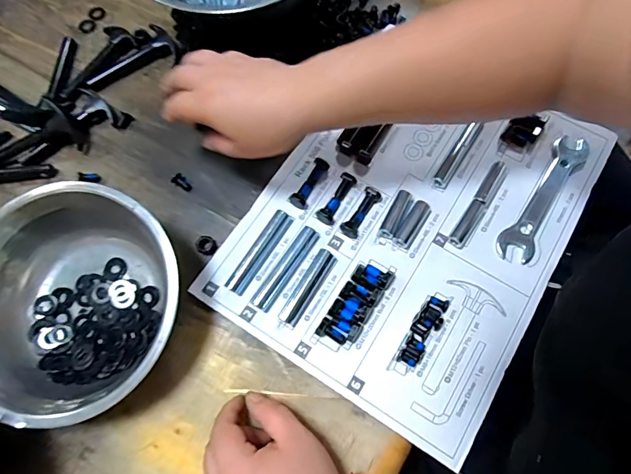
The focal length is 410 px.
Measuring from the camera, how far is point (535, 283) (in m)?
0.372

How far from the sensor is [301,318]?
379mm

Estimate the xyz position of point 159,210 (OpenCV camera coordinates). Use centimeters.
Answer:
(-15.3, -2.6, 42.5)

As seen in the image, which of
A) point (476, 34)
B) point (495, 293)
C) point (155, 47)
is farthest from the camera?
point (155, 47)

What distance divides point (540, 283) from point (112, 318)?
39.4 cm

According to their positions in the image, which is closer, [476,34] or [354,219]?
[476,34]

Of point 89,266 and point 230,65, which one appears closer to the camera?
point 230,65

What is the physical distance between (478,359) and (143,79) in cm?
45.9

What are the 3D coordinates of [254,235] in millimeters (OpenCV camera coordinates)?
(-57, -2, 404)

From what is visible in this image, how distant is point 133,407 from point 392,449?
0.224 metres

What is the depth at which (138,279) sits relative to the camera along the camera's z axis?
1.301 ft

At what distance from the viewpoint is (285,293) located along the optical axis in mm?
389

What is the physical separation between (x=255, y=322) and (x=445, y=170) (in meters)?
0.240

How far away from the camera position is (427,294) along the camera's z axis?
1.237 ft

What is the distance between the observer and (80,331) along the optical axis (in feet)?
1.294

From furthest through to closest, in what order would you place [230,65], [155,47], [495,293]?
[155,47]
[495,293]
[230,65]

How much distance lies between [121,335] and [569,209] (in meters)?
0.440

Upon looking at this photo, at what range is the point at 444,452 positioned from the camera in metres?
0.333

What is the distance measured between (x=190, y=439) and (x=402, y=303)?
215 mm

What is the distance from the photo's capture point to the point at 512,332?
1.178 feet

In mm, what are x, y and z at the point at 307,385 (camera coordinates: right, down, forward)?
(-6, 129, 364)

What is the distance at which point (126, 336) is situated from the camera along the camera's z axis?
385 millimetres
